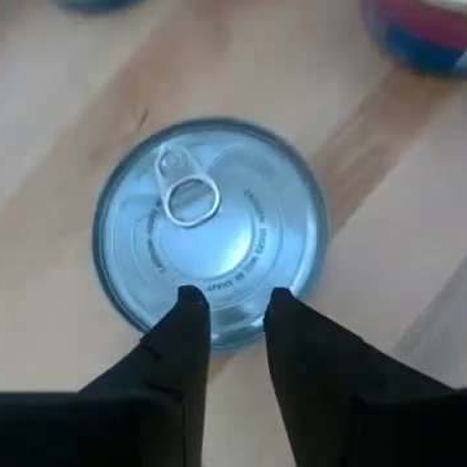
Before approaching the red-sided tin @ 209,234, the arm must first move 0.6cm left and 0.5cm up.
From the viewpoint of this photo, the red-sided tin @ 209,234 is 15.1cm away.
